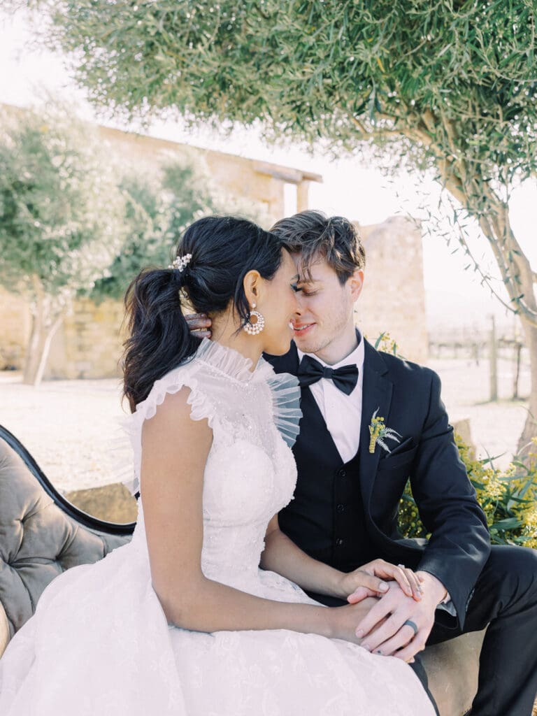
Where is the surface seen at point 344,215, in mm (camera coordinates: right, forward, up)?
(340, 2920, 641)

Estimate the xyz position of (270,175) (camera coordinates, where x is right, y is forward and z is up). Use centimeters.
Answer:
(7, 2600, 727)

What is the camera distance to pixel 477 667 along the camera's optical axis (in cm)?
257

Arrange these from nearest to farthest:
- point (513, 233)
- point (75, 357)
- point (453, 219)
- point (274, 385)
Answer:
1. point (274, 385)
2. point (453, 219)
3. point (513, 233)
4. point (75, 357)

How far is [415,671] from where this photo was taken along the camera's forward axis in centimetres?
196

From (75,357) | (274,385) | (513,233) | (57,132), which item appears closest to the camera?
(274,385)

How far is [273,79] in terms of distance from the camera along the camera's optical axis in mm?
3957

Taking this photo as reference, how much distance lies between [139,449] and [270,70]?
3.10m

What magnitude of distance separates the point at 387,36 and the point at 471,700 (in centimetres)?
317

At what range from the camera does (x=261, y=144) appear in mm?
5711

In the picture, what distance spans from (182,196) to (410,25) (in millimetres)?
18203

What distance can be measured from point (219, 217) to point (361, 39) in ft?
6.15

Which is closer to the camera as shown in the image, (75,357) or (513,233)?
(513,233)

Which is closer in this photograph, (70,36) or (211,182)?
(70,36)

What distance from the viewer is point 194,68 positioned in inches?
166

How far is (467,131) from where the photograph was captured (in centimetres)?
399

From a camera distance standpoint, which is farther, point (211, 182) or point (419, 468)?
point (211, 182)

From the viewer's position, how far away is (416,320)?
15781 mm

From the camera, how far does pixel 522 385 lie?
51.6ft

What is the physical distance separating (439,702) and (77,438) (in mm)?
7747

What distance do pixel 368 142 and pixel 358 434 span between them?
3.75 metres

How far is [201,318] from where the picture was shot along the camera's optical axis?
2.08m

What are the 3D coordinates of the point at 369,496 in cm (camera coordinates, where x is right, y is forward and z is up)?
(38, 242, -52)
